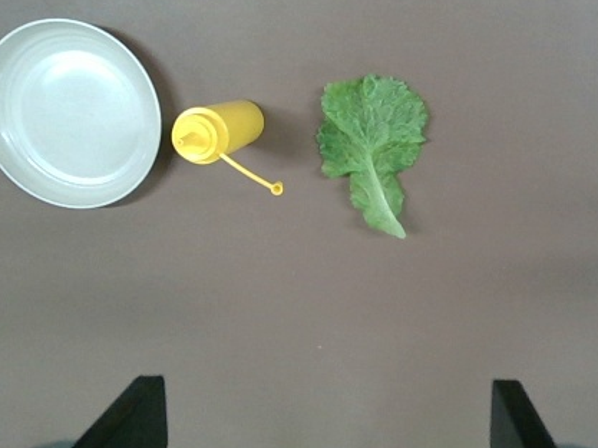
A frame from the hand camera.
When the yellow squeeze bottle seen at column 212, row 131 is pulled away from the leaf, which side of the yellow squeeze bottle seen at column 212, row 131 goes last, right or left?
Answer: right
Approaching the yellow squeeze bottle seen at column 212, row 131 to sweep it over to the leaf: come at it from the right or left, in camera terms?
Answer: left
